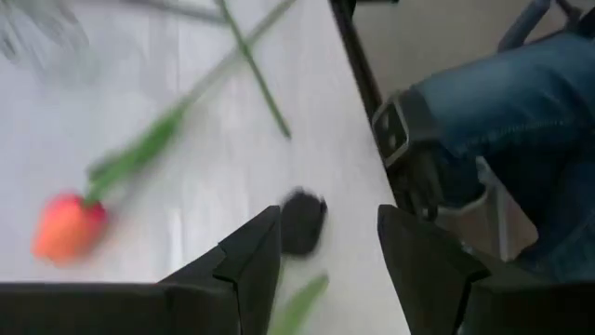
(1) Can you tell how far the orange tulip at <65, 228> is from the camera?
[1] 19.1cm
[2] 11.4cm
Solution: 1
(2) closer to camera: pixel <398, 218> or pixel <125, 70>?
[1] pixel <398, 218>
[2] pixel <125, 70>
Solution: 1
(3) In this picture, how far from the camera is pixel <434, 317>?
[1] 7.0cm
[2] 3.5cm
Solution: 1
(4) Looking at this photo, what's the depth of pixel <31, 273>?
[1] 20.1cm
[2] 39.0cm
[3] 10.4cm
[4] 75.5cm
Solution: 1
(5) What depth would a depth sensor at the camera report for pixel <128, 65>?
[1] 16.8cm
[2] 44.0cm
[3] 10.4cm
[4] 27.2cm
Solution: 4
